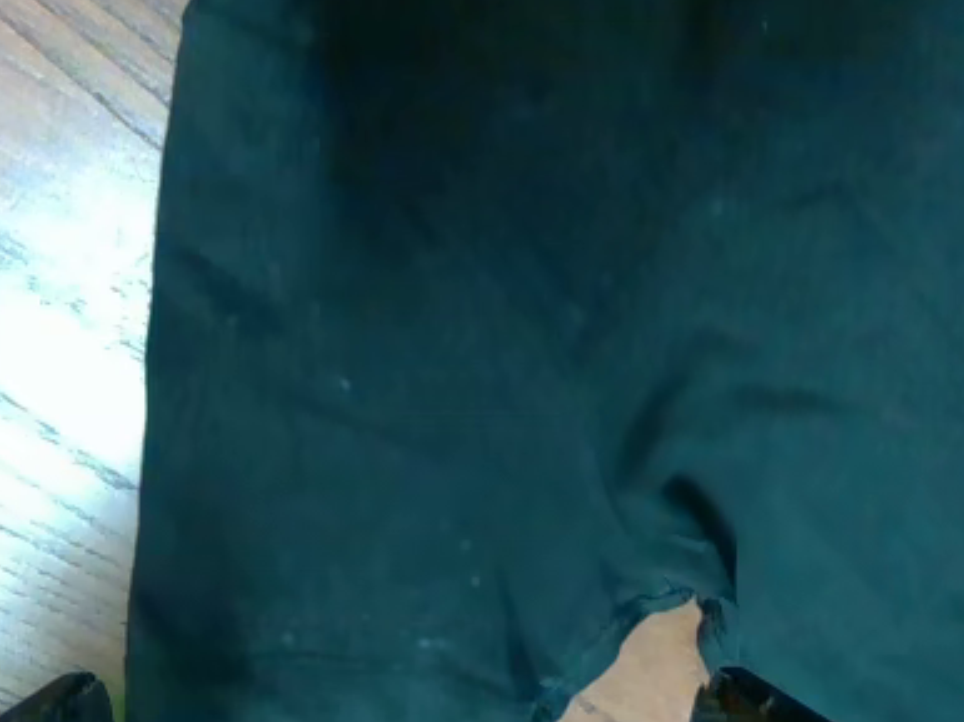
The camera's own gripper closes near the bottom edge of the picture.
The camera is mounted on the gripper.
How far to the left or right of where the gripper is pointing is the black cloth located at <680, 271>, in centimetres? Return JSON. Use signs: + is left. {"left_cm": -6.7}
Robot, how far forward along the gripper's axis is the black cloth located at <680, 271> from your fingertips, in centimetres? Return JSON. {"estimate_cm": 12.2}
